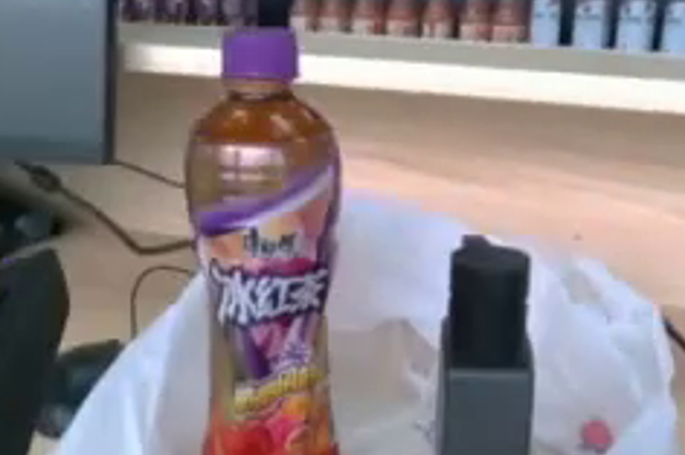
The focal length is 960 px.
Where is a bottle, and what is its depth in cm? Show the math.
Location: (262, 140)
Endpoints: (204, 282), (329, 282)
Size in the image = 329 − 204 = 125 px
True size ≈ 5.0 cm
Depth = focal length × true size ÷ size in the image = 960 × 5.0 ÷ 125 = 38.4 cm
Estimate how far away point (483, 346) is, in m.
0.363
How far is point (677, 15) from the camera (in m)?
1.825
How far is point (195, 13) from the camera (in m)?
2.059
